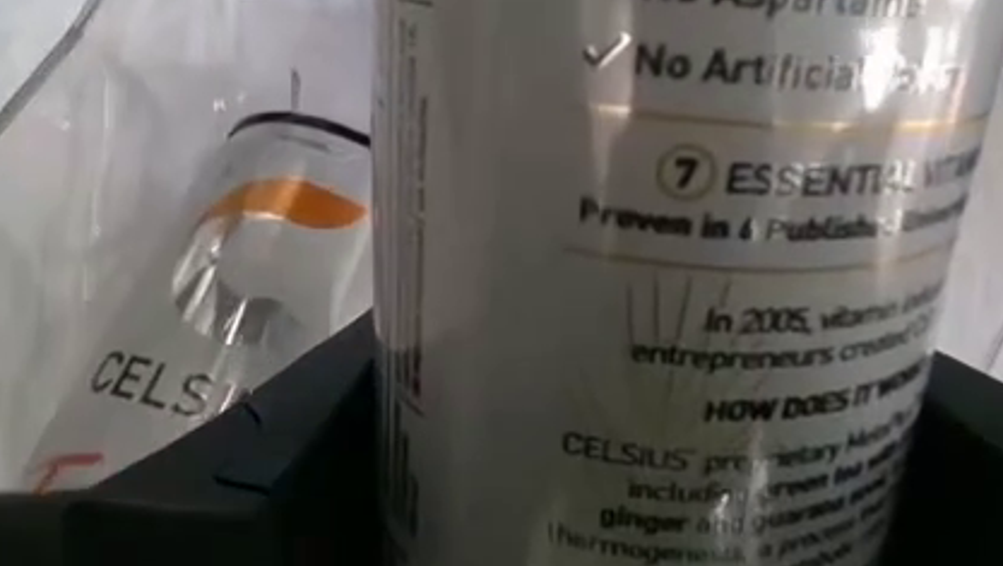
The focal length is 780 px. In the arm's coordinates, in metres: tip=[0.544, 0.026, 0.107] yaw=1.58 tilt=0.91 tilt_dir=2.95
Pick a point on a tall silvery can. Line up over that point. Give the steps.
Tall silvery can: pixel (689, 179)
Spot straight below the gripper: (611, 333)
Gap right in the picture ≈ -0.012 m (measured parallel to the ground, though from here the point appears right of the landing spot)
Gap up in the picture ≈ -0.007 m (measured parallel to the ground, though from here the point appears above the landing spot)
Picture right, in the arm's axes = (cos(yaw), sin(yaw)) = (cos(1.58), sin(1.58)) = (-0.009, 1.000)
Picture up, in the arm's axes = (-sin(yaw), cos(yaw)) = (-1.000, -0.009)
Move = gap right × picture right + gap up × picture up = -0.012 × (-0.009, 1.000) + (-0.007) × (-1.000, -0.009) = (0.007, -0.012) m
New position = tip + move = (0.544, 0.026) + (0.007, -0.012) = (0.551, 0.014) m
Length of the move = √(0.007² + (-0.012)²) = 0.014 m
Lined up before the move (within 0.02 m)? 0.014 < 0.02, so yes
